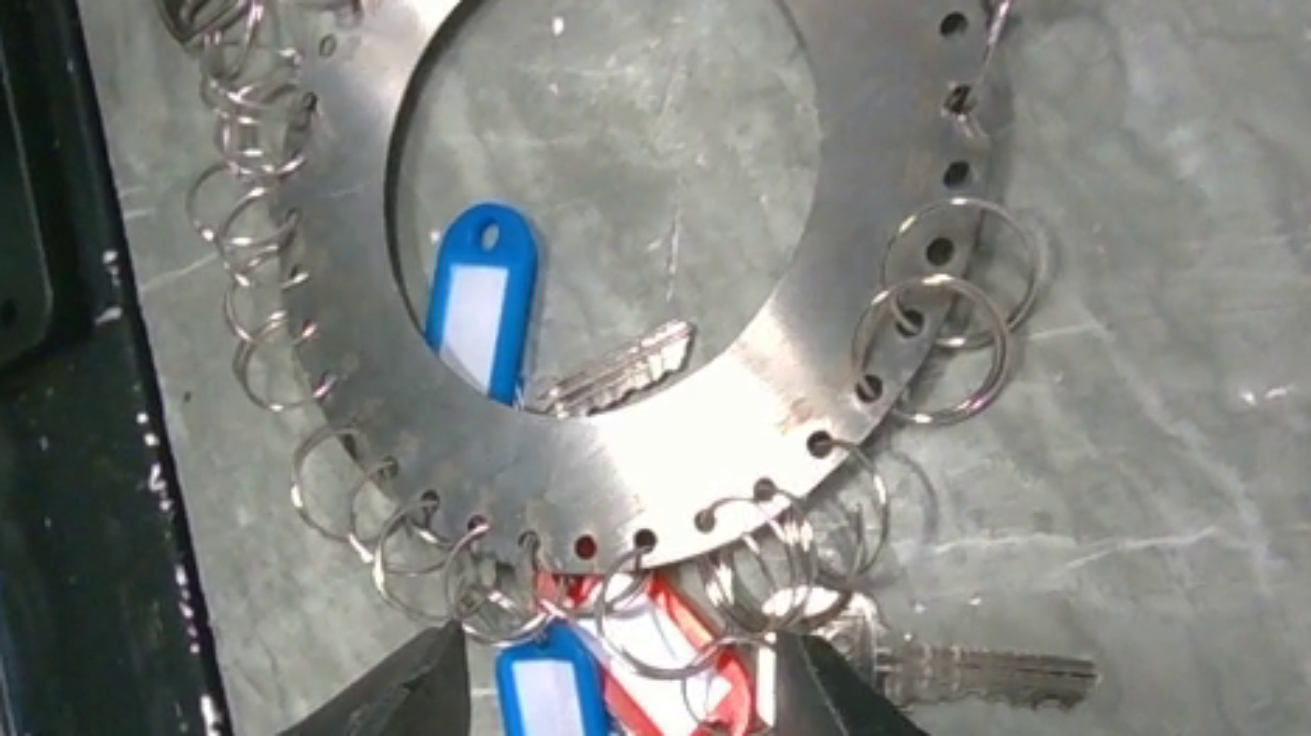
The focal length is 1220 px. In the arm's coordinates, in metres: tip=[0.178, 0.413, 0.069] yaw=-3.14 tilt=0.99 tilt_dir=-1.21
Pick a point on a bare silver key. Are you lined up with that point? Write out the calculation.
Bare silver key: pixel (626, 373)
Where the gripper would land if it went straight down: (795, 632)
Offset right in the picture ≈ -0.031 m
Offset up in the picture ≈ 0.044 m
Picture right, in the arm's axes = (cos(yaw), sin(yaw)) = (cos(-3.14), sin(-3.14)) = (-1.000, -0.002)
Picture up, in the arm's axes = (-sin(yaw), cos(yaw)) = (0.002, -1.000)
Move = offset right * picture right + offset up * picture up = -0.031 * (-1.000, -0.002) + 0.044 * (0.002, -1.000) = (0.031, -0.044) m
Target = tip + move = (0.178, 0.413) + (0.031, -0.044) = (0.209, 0.369) m
Length of the move = sqrt(0.031^2 + (-0.044)^2) = 0.054 m
Lined up (within 0.02 m)? 0.054 >= 0.02, so no
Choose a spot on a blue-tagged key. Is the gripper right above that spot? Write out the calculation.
Blue-tagged key: pixel (553, 689)
Where the gripper would land if it went straight down: (795, 632)
Offset right in the picture ≈ -0.045 m
Offset up in the picture ≈ -0.012 m
Picture right, in the arm's axes = (cos(yaw), sin(yaw)) = (cos(-3.14), sin(-3.14)) = (-1.000, -0.002)
Picture up, in the arm's axes = (-sin(yaw), cos(yaw)) = (0.002, -1.000)
Move = offset right * picture right + offset up * picture up = -0.045 * (-1.000, -0.002) + (-0.012) * (0.002, -1.000) = (0.045, 0.012) m
Target = tip + move = (0.178, 0.413) + (0.045, 0.012) = (0.223, 0.425) m
Length of the move = sqrt(0.045^2 + 0.012^2) = 0.047 m
Lined up (within 0.02 m)? 0.047 >= 0.02, so no
